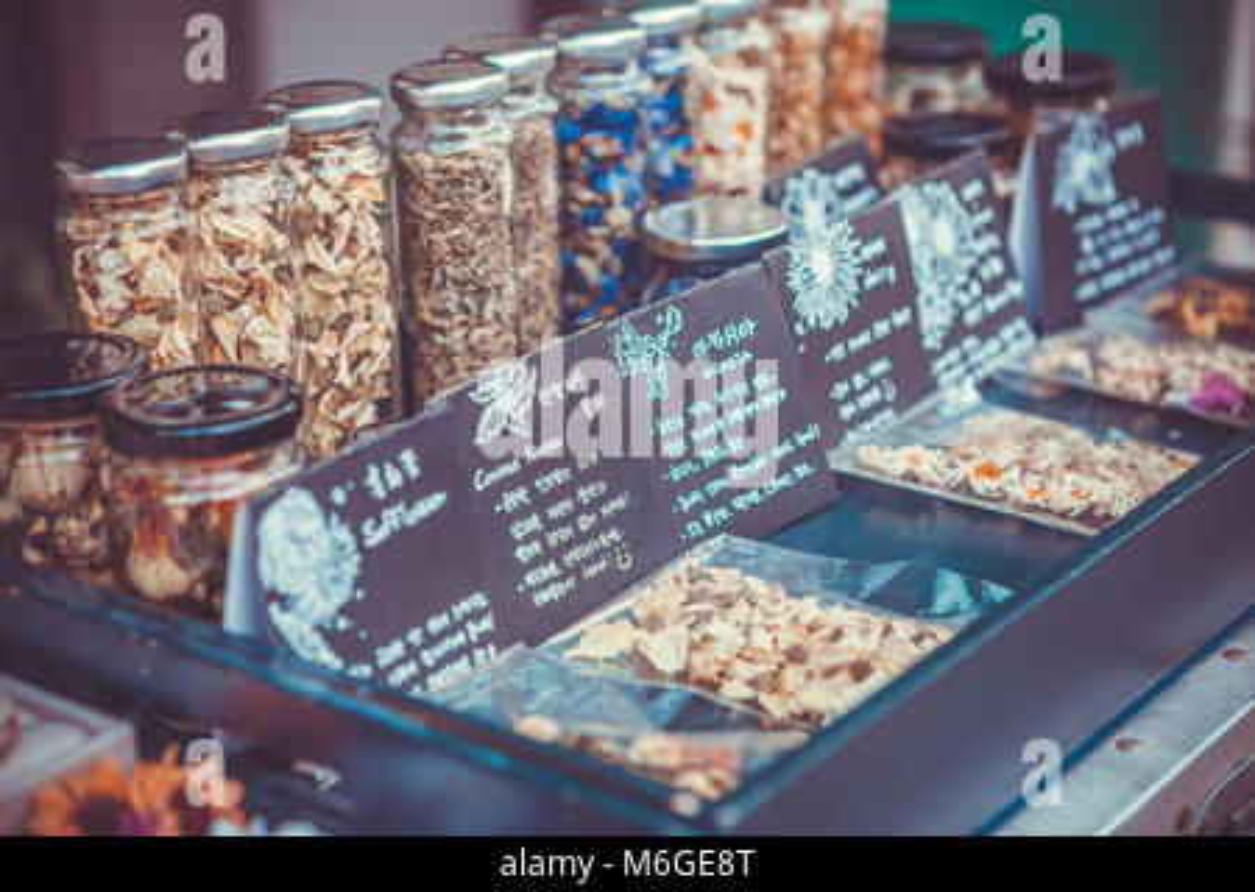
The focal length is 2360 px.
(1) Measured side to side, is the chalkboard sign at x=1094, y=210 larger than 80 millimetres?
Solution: yes
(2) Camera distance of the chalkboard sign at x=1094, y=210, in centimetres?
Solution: It's about 133.6 centimetres away.
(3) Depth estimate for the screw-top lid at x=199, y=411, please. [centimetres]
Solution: Depth: 86.6 centimetres.
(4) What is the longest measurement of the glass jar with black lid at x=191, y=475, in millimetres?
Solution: I make the glass jar with black lid at x=191, y=475 about 92 millimetres.
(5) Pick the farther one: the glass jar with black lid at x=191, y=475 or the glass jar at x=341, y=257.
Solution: It would be the glass jar.
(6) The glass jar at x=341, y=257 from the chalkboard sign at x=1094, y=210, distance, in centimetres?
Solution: Approximately 50.9 centimetres.
